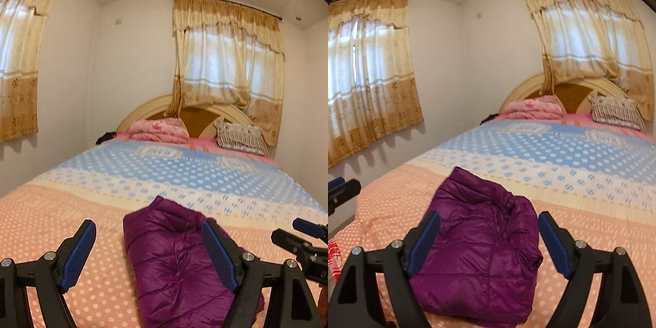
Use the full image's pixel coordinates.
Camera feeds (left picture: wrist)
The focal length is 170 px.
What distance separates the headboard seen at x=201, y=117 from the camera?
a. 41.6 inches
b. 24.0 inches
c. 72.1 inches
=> c
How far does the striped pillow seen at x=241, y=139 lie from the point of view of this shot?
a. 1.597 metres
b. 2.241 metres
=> a
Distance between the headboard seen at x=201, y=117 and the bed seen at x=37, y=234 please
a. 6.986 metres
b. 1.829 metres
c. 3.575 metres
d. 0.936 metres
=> b
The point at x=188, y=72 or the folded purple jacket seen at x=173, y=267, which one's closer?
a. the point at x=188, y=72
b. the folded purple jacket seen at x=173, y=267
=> b
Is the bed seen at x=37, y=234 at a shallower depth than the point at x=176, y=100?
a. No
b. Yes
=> b
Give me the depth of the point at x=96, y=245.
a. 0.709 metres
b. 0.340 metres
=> b
